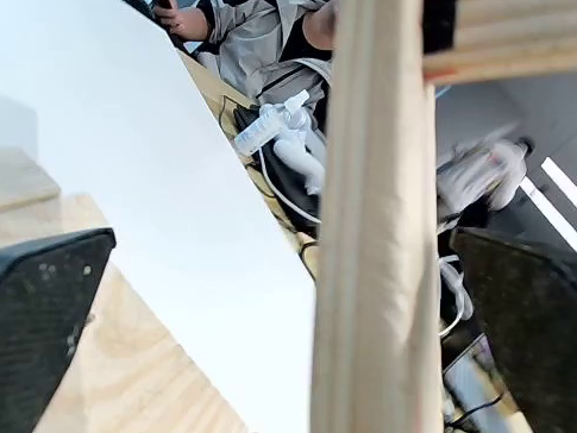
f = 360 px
Please give distance of pixel 8,200 from pixel 430,326. Give it in centimeters.
20.4 cm

How far off is pixel 244,176 from whoever took this picture? Give it in centimeters.
51.7 cm

Between pixel 2,6 and pixel 552,333, which is nearer the lens?
pixel 552,333

Pixel 168,179 is how far from the camera? Give it in centimeters.
35.3 cm

What distance is pixel 8,200 from the camera at? Give it in centimeters.
18.3 cm

